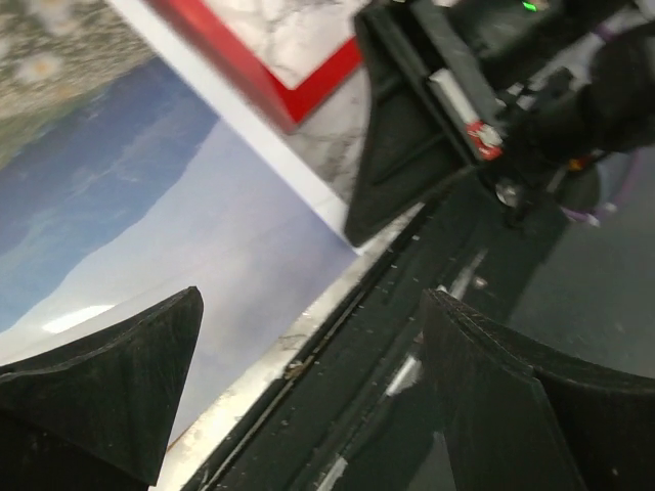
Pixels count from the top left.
The point at x=144, y=434 — depth?
Roughly 104 millimetres from the viewpoint.
The point at x=203, y=475 — depth?
Roughly 262 millimetres from the viewpoint.
The point at x=176, y=465 — depth?
Roughly 257 millimetres from the viewpoint.
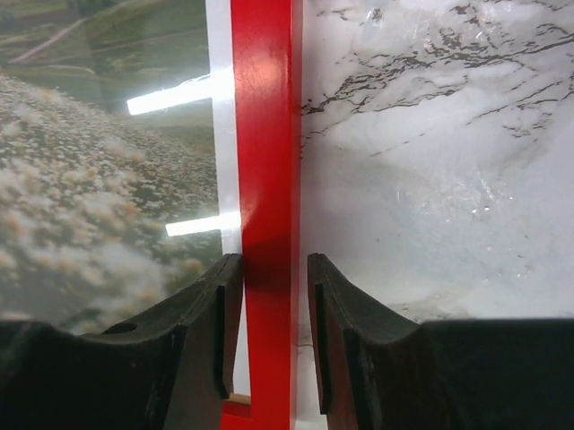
The point at x=247, y=140 — depth?
Roughly 129 millimetres from the viewpoint.
The point at x=360, y=246 — depth?
Roughly 155 millimetres from the viewpoint.
The point at x=148, y=44 — depth?
Roughly 131 millimetres from the viewpoint.
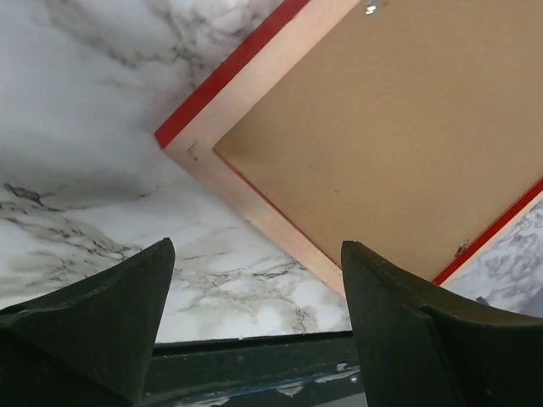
The point at x=335, y=205 — depth?
Roughly 222 millimetres from the viewpoint.
The point at x=346, y=45 — depth?
Roughly 164 millimetres from the viewpoint.
The point at x=58, y=175 — depth?
Roughly 145 millimetres from the viewpoint.
